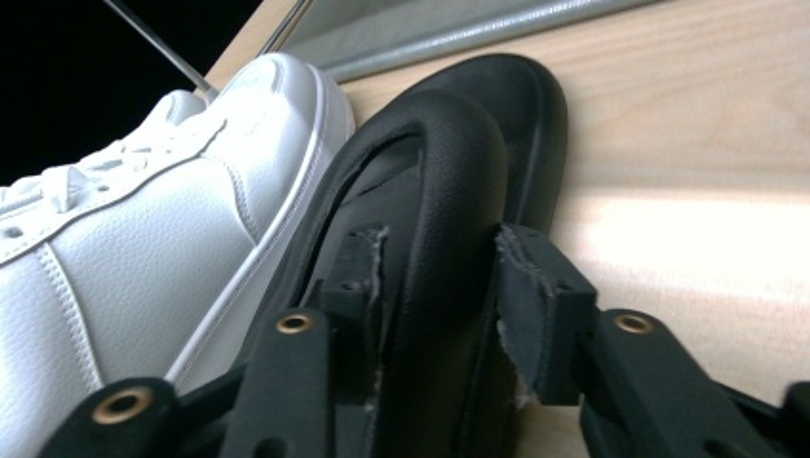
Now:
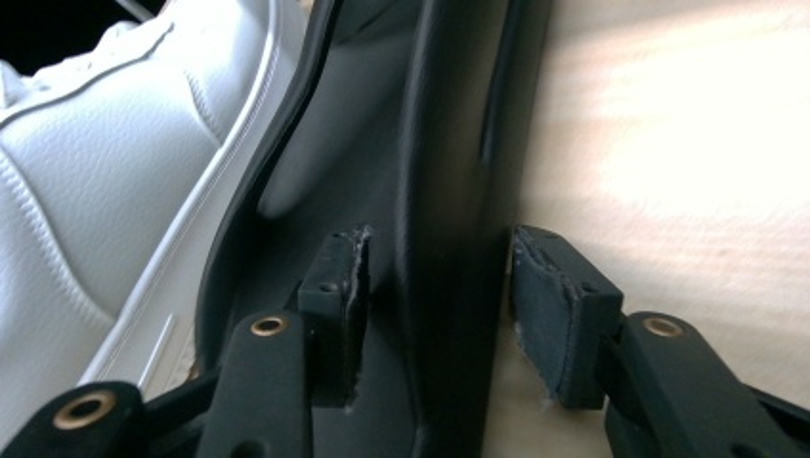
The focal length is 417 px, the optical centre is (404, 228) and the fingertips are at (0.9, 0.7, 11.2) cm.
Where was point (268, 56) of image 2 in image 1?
[310, 155]
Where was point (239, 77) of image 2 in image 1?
[281, 176]
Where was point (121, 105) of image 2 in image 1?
[169, 206]
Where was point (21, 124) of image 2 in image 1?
[77, 229]
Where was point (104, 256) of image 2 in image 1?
[133, 360]
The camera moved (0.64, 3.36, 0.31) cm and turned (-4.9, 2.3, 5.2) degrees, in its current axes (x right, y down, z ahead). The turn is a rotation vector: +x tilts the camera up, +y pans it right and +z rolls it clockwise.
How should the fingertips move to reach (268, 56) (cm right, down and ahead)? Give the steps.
Match in image 1: (310, 155)
Lens distortion: small
Without the rotation = (310, 155) rotated by (4.9, -2.3, -5.2) degrees = (282, 127)
Parallax in y = 127 − 56 = 71 px
Pixels from centre = 127 − 228 = -101 px
Depth = (focal length × move down − pixels from centre × move ahead) ÷ parallax = (417 × 3.36 − (-101) × 0.31) ÷ 71 = (1401.12 − (-31.31)) ÷ 71 = 1432.43 ÷ 71 = 20.2 cm
Right of the camera = (x − centre x) × depth ÷ focal length = (268 − 404) × 20.2 ÷ 417 = -6.6 cm
Down from the camera = (y − centre y) × depth ÷ focal length = (56 − 228) × 20.2 ÷ 417 = -8.3 cm
Offset = (right, down, depth) − fingertips = (-6.6, -8.3, 20.2) − (0.9, 0.7, 11.2) = (-7.5, -9.0, 9.0) cm
Between the fingers? no
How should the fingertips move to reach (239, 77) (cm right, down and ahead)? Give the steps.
Match in image 1: (281, 176)
Lens distortion: small
Without the rotation = (281, 176) rotated by (4.9, -2.3, -5.2) degrees = (255, 151)
Parallax in y = 151 − 77 = 74 px
Pixels from centre = 151 − 228 = -77 px
Depth = (focal length × move down − pixels from centre × move ahead) ÷ parallax = (417 × 3.36 − (-77) × 0.31) ÷ 74 = (1401.12 − (-23.87)) ÷ 74 = 1424.99 ÷ 74 = 19.3 cm
Right of the camera = (x − centre x) × depth ÷ focal length = (239 − 404) × 19.3 ÷ 417 = -7.6 cm
Down from the camera = (y − centre y) × depth ÷ focal length = (77 − 228) × 19.3 ÷ 417 = -7.0 cm
Offset = (right, down, depth) − fingertips = (-7.6, -7.0, 19.3) − (0.9, 0.7, 11.2) = (-8.5, -7.7, 8.1) cm
Between the fingers? no
